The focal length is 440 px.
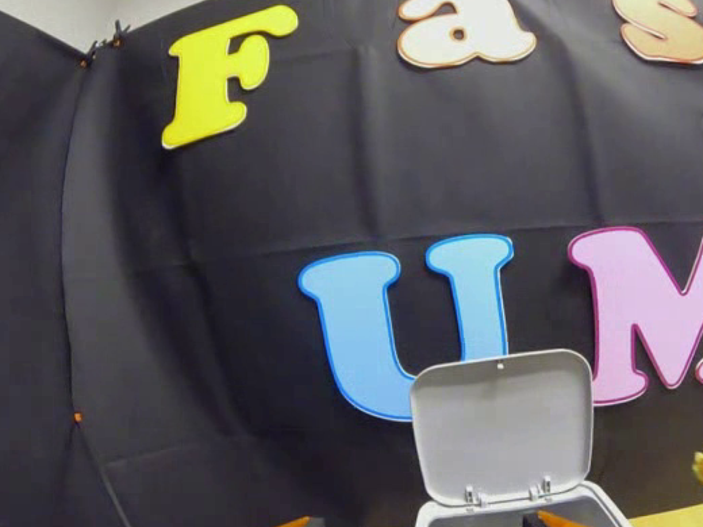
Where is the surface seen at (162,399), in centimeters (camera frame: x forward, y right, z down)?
(73.1, -36.7, 27.5)

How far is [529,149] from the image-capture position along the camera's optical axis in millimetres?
609

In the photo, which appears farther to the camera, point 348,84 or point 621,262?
point 348,84

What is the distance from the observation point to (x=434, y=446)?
421 millimetres

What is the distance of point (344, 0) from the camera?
72.3 centimetres

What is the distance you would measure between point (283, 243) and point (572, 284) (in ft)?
1.509

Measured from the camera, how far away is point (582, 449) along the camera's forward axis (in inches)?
15.24

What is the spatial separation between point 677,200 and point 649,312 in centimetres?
21.2

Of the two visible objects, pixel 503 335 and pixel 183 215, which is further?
pixel 183 215

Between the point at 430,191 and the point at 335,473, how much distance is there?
0.588 meters

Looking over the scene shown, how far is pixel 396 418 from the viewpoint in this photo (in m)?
0.655

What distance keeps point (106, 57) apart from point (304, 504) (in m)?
1.202

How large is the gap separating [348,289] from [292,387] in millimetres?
218

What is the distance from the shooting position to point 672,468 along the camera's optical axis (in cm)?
52.7

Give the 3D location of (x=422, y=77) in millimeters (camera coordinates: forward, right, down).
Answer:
(667, 106, -361)

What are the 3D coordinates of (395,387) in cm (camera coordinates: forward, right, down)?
(65.4, 6.7, 22.1)

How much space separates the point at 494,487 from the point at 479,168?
1.668 feet

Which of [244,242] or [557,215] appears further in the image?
[244,242]

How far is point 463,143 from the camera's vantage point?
0.639 meters

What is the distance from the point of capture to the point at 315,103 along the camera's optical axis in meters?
0.709

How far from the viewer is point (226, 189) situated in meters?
0.737
